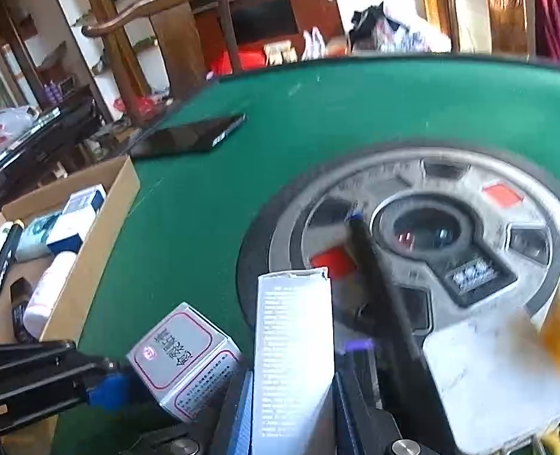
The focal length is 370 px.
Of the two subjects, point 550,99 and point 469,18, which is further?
point 469,18

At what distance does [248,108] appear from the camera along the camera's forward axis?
462 millimetres

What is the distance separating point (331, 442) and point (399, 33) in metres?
1.756

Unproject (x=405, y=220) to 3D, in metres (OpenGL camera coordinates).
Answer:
(0.074, 0.006, -0.210)

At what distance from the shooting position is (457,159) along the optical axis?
0.248 meters

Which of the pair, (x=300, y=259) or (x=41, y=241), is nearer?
(x=300, y=259)

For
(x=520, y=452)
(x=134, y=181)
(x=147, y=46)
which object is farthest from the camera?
(x=147, y=46)

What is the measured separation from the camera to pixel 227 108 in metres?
0.486

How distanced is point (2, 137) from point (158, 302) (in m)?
1.777

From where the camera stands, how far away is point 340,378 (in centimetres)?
10.2

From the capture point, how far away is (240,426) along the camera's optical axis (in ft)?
0.279

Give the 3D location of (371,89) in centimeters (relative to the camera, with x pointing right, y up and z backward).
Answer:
(10.5, 16.8, -41.0)

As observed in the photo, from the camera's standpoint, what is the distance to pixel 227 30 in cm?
95.5

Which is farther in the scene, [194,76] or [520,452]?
[194,76]

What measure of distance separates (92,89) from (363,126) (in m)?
3.126

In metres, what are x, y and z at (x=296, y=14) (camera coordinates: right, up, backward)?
(0.085, 1.281, -1.926)

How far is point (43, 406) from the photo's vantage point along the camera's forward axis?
0.114 m

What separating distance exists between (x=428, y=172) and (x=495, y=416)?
0.603ft

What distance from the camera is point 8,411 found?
0.104 meters

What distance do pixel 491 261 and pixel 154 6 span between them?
898 mm

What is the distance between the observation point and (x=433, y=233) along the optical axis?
196mm

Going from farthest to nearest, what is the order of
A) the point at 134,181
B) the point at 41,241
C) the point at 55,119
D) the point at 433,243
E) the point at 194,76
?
the point at 55,119, the point at 194,76, the point at 134,181, the point at 41,241, the point at 433,243

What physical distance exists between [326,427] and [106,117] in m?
2.989
